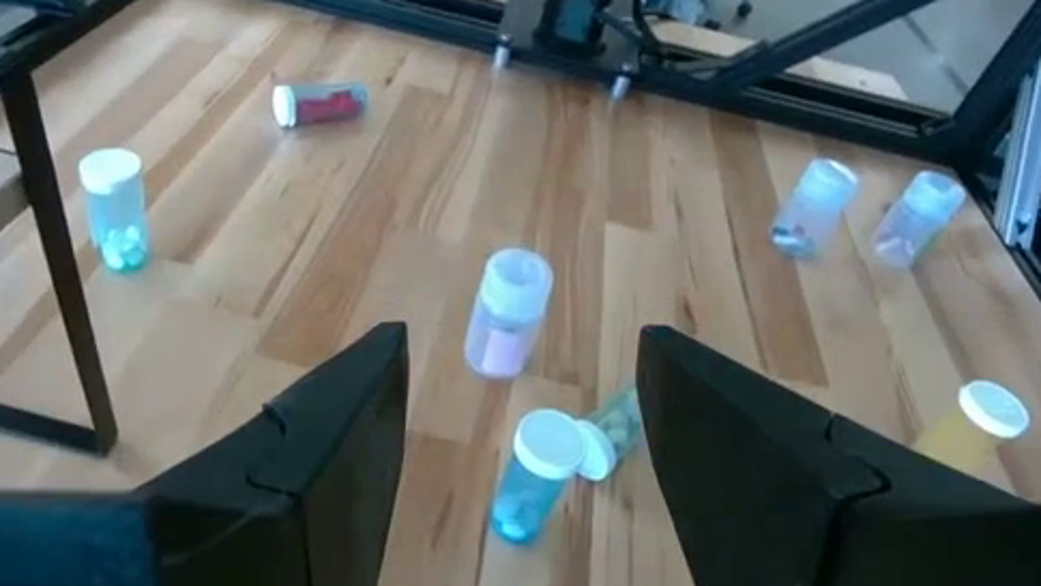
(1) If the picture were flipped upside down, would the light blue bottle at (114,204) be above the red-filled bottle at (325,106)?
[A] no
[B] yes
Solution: [B]
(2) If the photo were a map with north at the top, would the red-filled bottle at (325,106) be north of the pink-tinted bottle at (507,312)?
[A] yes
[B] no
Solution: [A]
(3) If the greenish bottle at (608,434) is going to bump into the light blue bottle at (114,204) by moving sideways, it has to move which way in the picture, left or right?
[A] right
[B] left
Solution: [B]
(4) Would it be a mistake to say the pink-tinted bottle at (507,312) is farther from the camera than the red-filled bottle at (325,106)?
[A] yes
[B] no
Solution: [A]
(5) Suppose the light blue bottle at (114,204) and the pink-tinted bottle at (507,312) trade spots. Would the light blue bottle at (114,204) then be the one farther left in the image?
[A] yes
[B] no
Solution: [B]
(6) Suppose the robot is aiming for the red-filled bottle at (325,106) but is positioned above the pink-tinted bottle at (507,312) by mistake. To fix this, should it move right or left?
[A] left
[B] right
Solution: [A]
